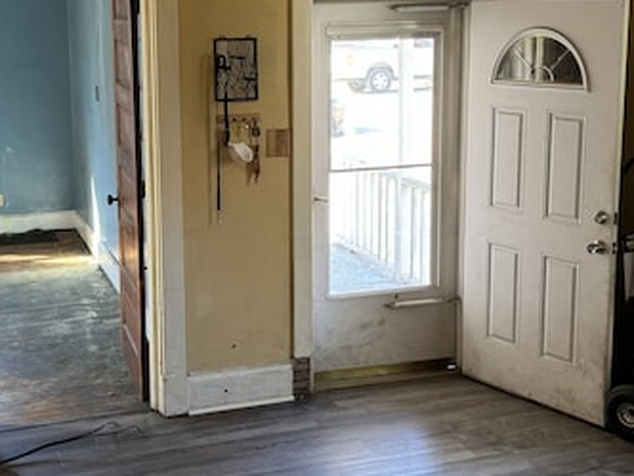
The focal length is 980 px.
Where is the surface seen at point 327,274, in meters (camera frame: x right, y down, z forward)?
(0.05, 0.17, 4.76)

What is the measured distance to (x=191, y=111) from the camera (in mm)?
4241

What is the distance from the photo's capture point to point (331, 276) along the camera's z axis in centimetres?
481

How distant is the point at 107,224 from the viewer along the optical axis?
6.93 meters

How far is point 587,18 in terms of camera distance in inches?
164

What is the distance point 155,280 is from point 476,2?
196cm

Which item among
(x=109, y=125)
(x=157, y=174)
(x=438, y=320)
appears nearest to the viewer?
(x=157, y=174)

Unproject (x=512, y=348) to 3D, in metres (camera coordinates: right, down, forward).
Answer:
(0.92, 0.52, 4.72)

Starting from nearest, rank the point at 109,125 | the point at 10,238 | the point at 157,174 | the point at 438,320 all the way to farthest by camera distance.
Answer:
1. the point at 157,174
2. the point at 438,320
3. the point at 109,125
4. the point at 10,238

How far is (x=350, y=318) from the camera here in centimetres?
486

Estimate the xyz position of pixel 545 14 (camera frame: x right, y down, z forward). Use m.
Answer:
(1.00, -0.99, 4.32)

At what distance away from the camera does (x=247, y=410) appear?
454 cm

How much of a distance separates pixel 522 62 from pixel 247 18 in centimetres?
127

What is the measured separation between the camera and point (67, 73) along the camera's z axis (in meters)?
8.04

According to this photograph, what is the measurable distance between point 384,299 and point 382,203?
0.47 meters

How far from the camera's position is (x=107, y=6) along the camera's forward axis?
20.5ft

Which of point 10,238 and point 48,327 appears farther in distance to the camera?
point 10,238

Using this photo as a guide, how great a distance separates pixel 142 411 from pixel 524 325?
1810 millimetres

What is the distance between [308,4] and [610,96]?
135 centimetres

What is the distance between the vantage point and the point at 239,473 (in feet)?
12.9

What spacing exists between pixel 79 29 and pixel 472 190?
4110mm

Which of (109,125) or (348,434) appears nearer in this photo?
(348,434)

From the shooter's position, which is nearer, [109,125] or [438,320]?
[438,320]
